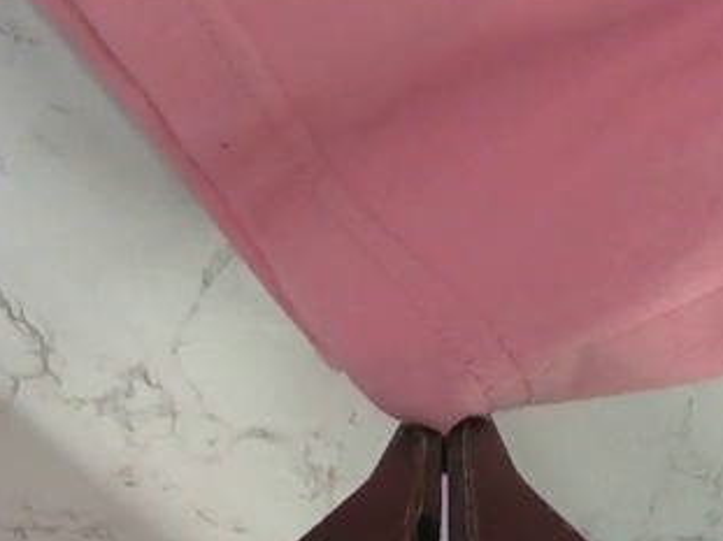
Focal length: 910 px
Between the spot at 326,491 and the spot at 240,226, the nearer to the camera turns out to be the spot at 240,226.
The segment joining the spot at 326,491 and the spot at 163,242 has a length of 8.5 centimeters.
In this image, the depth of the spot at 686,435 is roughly 26.4 centimeters.
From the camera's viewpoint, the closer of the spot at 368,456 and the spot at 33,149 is the spot at 33,149.
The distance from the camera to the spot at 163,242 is 20.6 centimeters.
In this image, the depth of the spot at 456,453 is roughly 11.7 centimeters.
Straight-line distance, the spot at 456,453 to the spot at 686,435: 17.2 centimeters.
